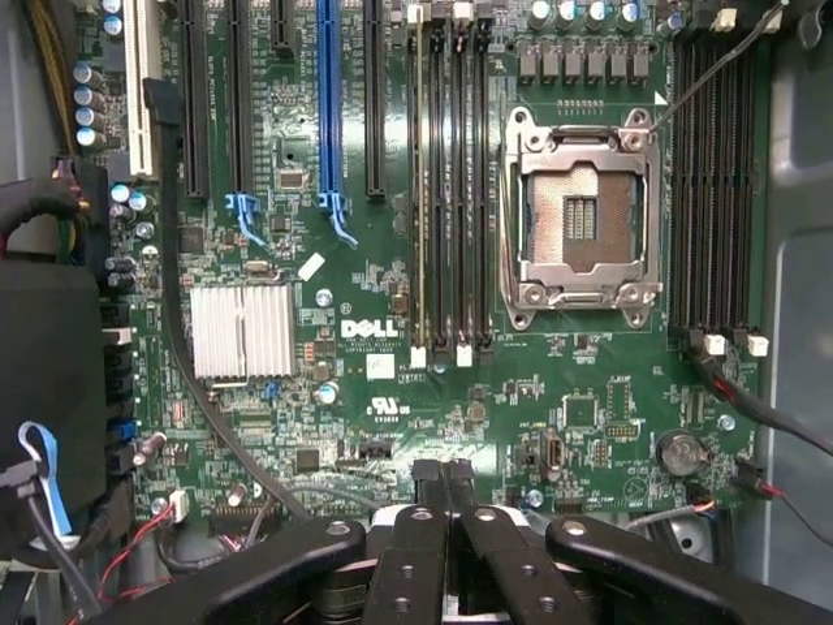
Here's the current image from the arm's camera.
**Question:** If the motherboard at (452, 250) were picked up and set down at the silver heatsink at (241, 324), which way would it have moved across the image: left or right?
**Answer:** left

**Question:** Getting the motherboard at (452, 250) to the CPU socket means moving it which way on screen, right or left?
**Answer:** right

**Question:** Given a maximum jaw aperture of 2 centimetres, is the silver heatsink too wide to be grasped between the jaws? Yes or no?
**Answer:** yes

